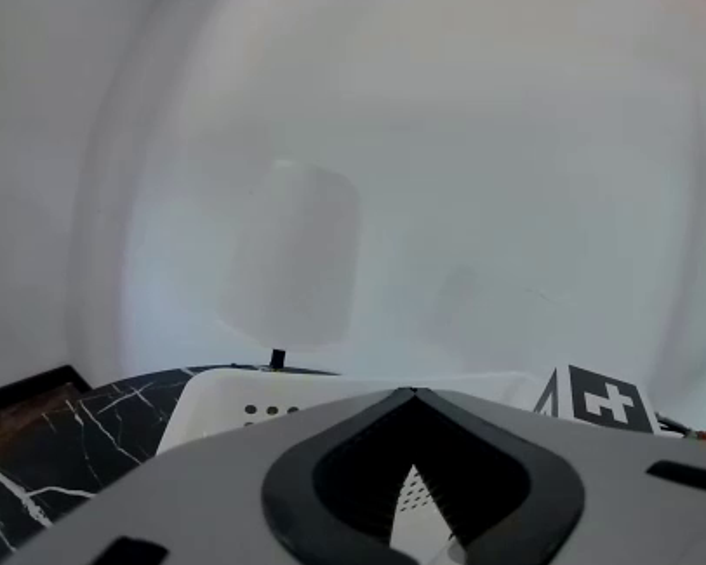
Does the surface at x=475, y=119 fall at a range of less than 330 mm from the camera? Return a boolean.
false
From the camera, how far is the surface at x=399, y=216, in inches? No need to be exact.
21 in
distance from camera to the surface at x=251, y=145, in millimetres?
622 mm
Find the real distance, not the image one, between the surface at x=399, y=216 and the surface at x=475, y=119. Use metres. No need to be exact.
0.29 m
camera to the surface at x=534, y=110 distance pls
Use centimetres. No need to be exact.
43 cm
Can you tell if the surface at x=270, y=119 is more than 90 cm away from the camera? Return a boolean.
false
